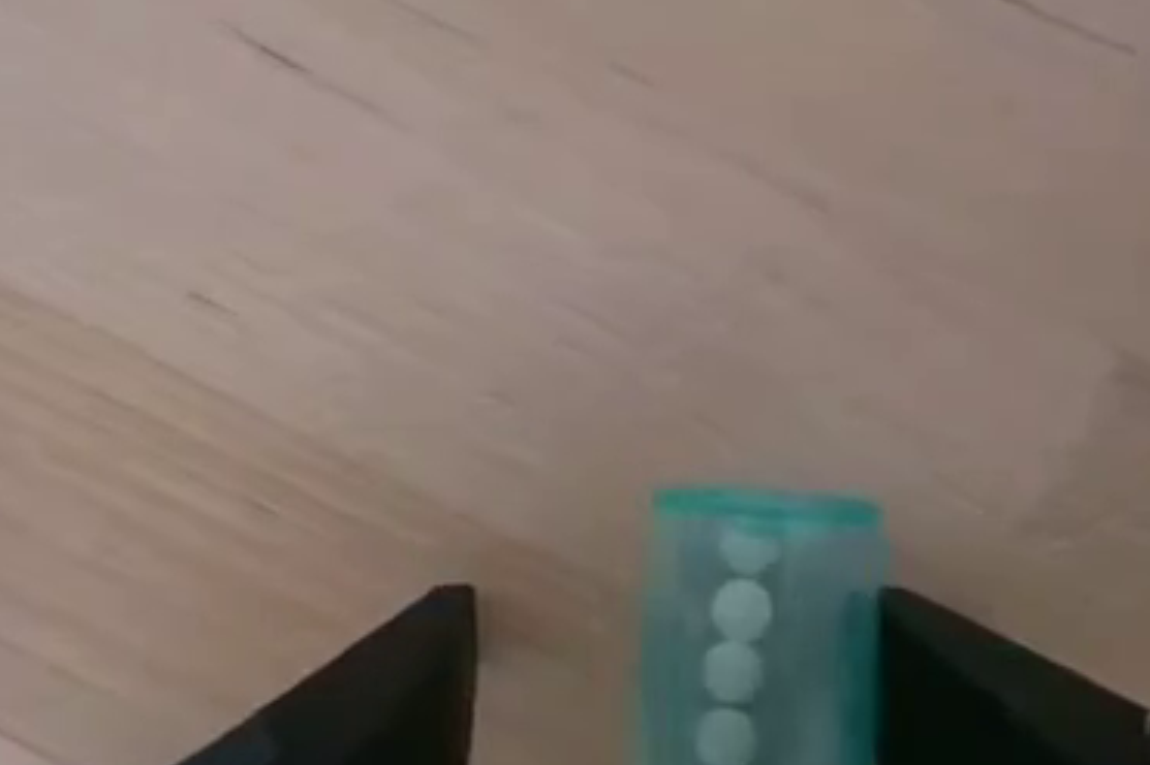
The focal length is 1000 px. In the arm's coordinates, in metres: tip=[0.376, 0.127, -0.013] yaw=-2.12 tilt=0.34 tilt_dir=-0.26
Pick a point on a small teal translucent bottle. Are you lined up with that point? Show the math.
Small teal translucent bottle: at (754, 732)
Spot straight below the gripper: (695, 625)
Offset right in the image ≈ 0.006 m
Offset up in the image ≈ -0.008 m
Image right, in the arm's axes = (cos(yaw), sin(yaw)) = (cos(-2.12), sin(-2.12)) = (-0.522, -0.853)
Image up, in the arm's axes = (-sin(yaw), cos(yaw)) = (0.853, -0.522)
Move = offset right × image right + offset up × image up = 0.006 × (-0.522, -0.853) + (-0.008) × (0.853, -0.522) = (-0.010, -0.001) m
Target = tip + move = (0.376, 0.127) + (-0.010, -0.001) = (0.366, 0.126) m
Length of the move = √((-0.010)² + (-0.001)²) = 0.010 m
Lined up (within 0.02 m)? 0.010 < 0.02, so yes
